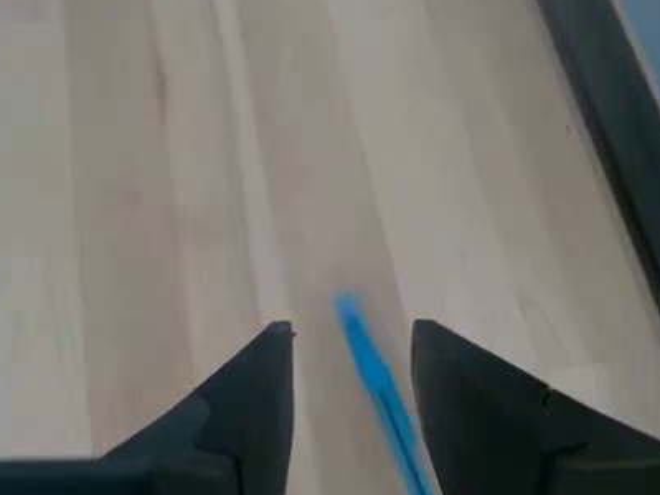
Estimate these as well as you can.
> Give me the range from the camera to pixel (515,83).
That's 26.2 cm.
> How far back from the lens is pixel (490,466)?
Around 7.4 cm.
> From the camera, how far is pixel (495,400)?
The camera is 7.4 cm from pixel (495,400).
